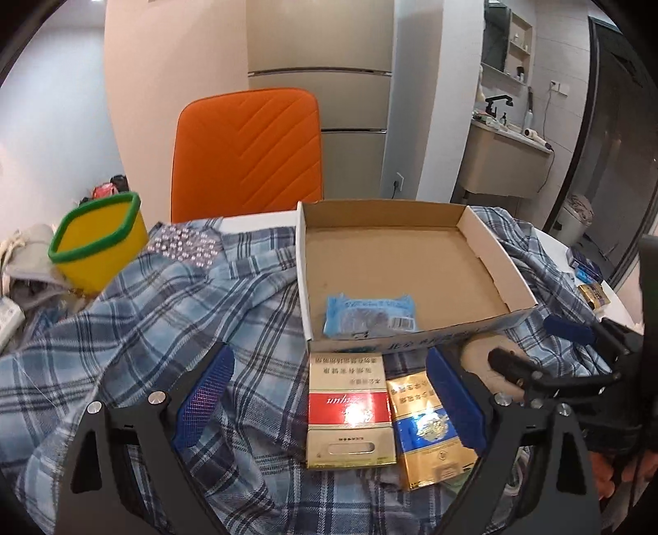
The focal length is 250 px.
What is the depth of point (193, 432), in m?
0.065
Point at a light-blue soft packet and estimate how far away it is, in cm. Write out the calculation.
Location: (368, 315)
Opposite edges: (325, 316), (415, 316)
Apparent span = 415 − 325 = 90 px
True span ≈ 7.5 cm
Depth = focal length × true span ÷ apparent span = 250 × 7.5 ÷ 90 = 20.8 cm
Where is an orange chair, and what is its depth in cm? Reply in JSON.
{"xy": [250, 152], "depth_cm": 47.8}
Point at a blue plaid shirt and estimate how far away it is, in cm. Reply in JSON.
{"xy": [163, 313], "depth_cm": 18.2}
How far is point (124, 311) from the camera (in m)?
0.177
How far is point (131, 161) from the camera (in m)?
1.084
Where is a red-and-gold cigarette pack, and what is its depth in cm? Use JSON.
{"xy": [350, 412], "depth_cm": 14.8}
